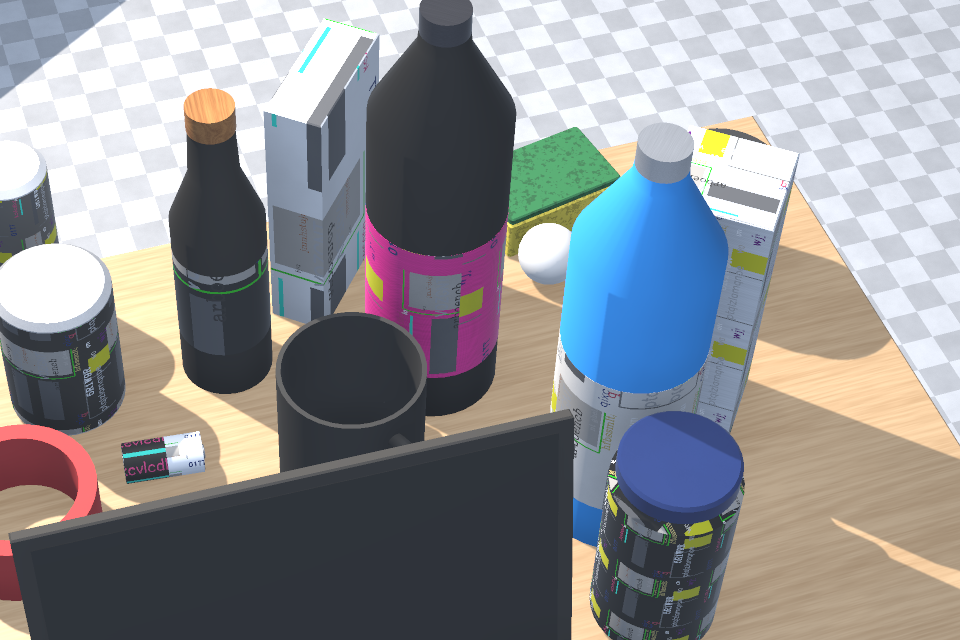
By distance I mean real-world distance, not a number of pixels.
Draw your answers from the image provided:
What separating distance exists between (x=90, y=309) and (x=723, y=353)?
0.389 meters

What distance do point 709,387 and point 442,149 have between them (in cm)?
25.1

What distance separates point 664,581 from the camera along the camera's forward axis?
3.809ft

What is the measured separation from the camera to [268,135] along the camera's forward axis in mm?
1262

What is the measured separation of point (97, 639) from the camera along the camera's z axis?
1085 mm

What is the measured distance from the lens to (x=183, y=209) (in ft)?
4.049

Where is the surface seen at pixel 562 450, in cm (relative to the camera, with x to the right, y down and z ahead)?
(4.5, 7.1, 111.1)

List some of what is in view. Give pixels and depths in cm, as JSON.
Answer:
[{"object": "bottle", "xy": [440, 202], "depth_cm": 118.7}]

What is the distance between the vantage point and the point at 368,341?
1.262m

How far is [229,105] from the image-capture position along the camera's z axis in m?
1.189

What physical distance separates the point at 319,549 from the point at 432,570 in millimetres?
72

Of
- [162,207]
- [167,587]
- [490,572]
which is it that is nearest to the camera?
[167,587]

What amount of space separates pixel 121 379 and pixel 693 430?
1.282ft

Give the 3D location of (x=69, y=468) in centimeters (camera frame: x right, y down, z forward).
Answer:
(-25.3, 9.1, 125.4)

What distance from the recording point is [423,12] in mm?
1130

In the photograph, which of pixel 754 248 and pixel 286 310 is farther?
pixel 286 310

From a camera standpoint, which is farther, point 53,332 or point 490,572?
point 53,332

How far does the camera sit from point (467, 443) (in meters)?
1.086
